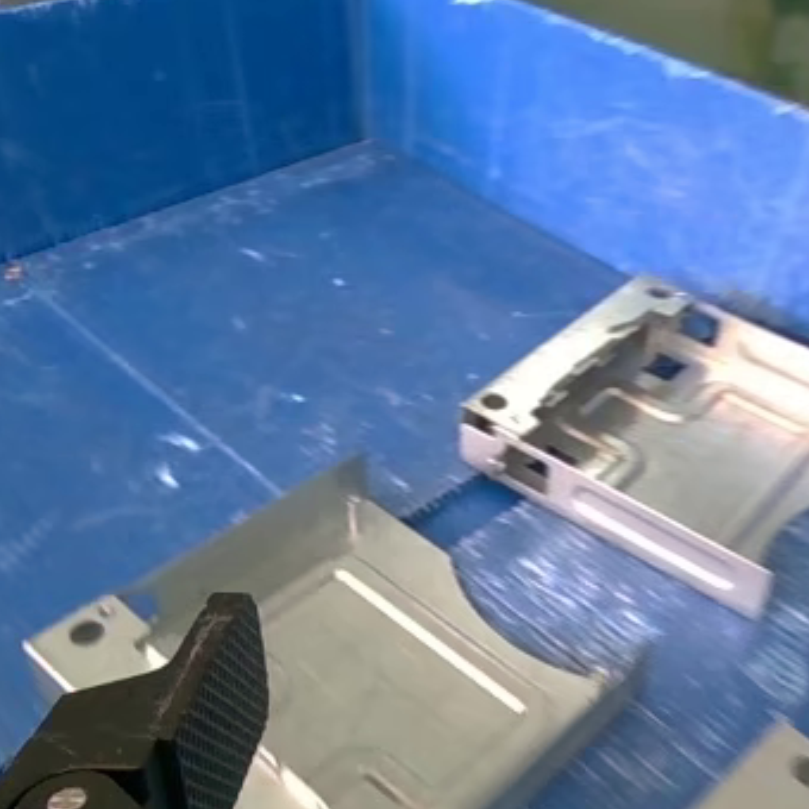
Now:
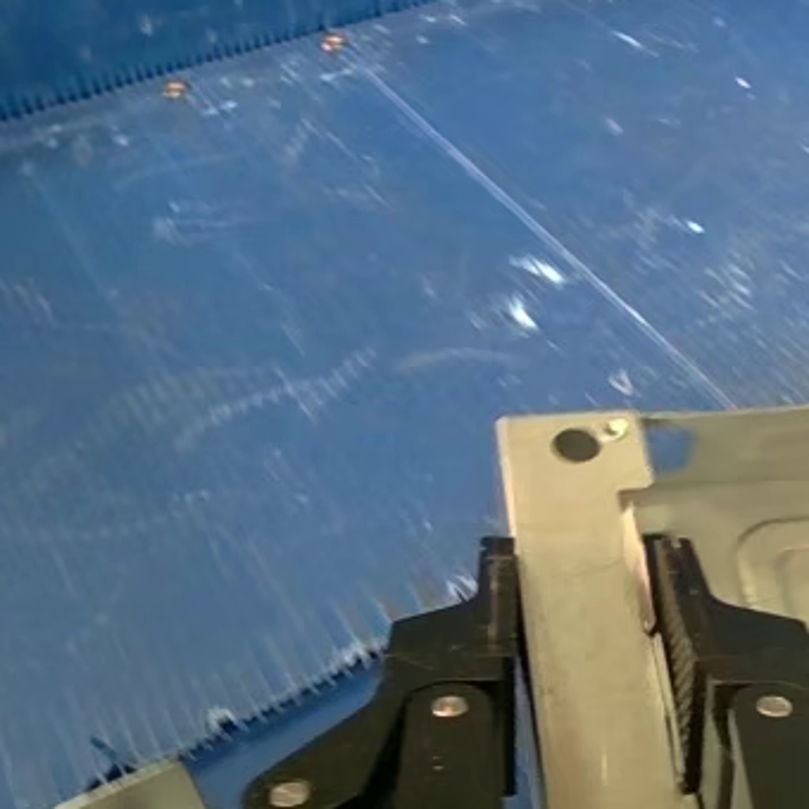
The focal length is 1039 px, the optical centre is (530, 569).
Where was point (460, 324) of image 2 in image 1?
[120, 490]
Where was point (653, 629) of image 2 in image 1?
hidden
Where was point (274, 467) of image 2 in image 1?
out of view
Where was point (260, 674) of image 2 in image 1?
out of view
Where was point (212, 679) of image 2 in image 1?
out of view
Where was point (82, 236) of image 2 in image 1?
out of view
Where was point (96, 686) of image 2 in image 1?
out of view
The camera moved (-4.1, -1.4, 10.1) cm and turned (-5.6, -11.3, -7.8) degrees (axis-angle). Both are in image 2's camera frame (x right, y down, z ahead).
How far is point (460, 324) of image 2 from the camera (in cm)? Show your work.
Match in image 1: (120, 490)
Lens distortion: small
Corrected for the turn = (120, 490) rotated by (5.6, 11.3, 7.8) degrees = (358, 354)
Shift in x = 358 - 460 = -102 px
Pixels from centre = 358 - 530 = -172 px
Depth = (focal length × move right - pixels from centre × move ahead) / shift = (1039 × (-4.1) - (-172) × 10.1) / (-102) = (-4259.9 - (-1737.2)) / (-102) = -2522.7 / (-102) = 24.7 cm
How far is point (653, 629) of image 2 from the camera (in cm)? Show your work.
Match in image 1: hidden, so can't triangulate
Depth ≈ 15.7 cm
